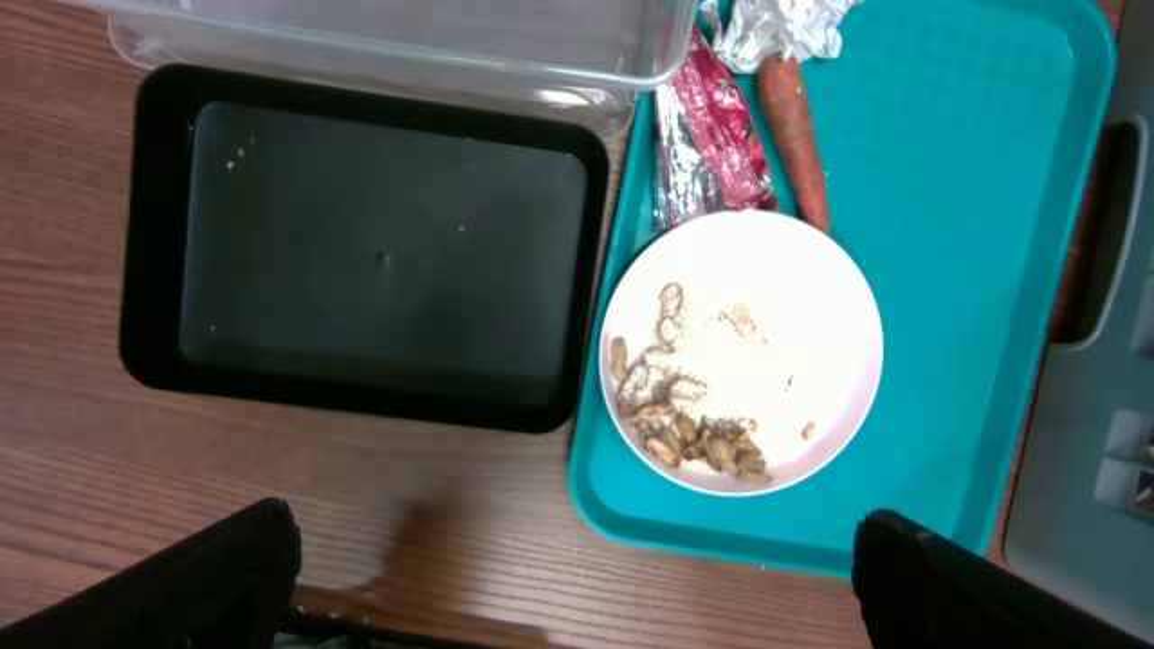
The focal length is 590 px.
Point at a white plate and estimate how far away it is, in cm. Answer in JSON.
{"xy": [751, 258], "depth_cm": 38.3}
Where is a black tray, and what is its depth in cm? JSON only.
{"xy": [366, 226], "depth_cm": 37.5}
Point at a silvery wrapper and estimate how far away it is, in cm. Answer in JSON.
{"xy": [787, 27], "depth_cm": 34.9}
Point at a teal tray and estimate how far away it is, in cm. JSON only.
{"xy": [960, 96], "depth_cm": 39.0}
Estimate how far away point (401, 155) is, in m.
0.37
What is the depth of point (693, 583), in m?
0.41
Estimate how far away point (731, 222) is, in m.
0.37
